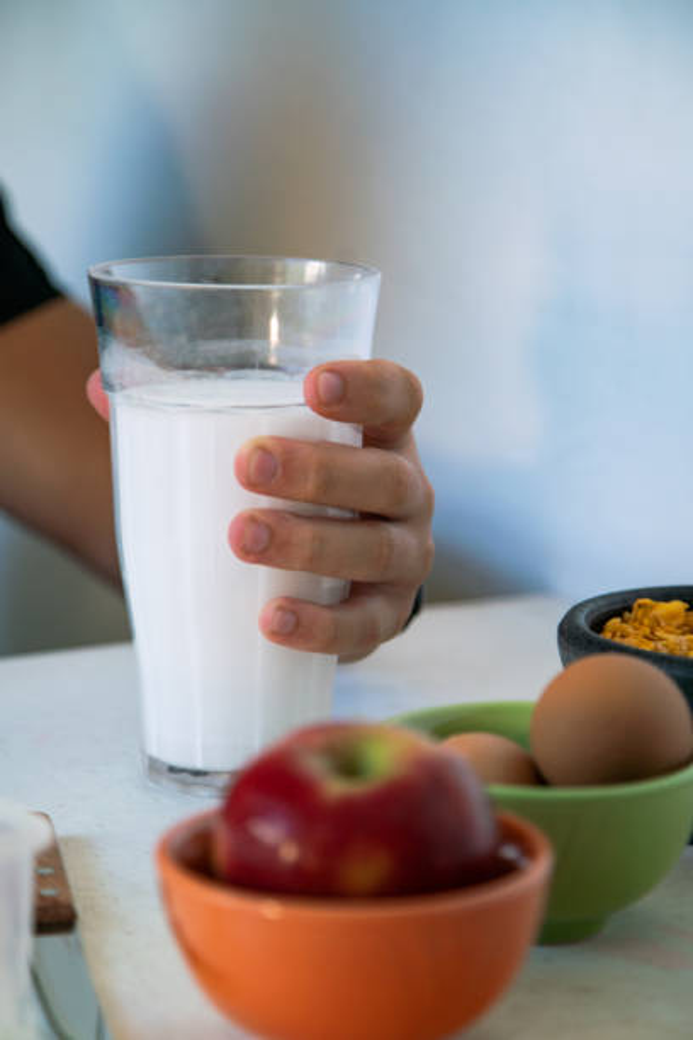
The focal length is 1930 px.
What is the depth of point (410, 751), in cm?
44.4
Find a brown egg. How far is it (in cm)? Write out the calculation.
Pixel: (495, 758)
Edges: (447, 738), (540, 779)
Apparent size = √((540 − 447)² + (779 − 738)²) = 102 px
Real size ≈ 2.8 cm
Distance from the camera = focal length × real size ÷ apparent size = 1930 × 2.8 ÷ 102 = 53.0 cm
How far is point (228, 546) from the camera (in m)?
0.62
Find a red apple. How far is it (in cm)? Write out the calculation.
Pixel: (355, 814)
Edges: (219, 818), (491, 814)
Apparent size = √((491 − 219)² + (818 − 814)²) = 272 px
Real size ≈ 6.2 cm
Distance from the camera = focal length × real size ÷ apparent size = 1930 × 6.2 ÷ 272 = 44.0 cm
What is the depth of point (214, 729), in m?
0.64
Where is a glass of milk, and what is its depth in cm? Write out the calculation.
Pixel: (191, 495)
Edges: (206, 791), (226, 260)
Apparent size = √((226 − 206)² + (791 − 260)²) = 531 px
Real size ≈ 17.3 cm
Distance from the camera = focal length × real size ÷ apparent size = 1930 × 17.3 ÷ 531 = 62.9 cm
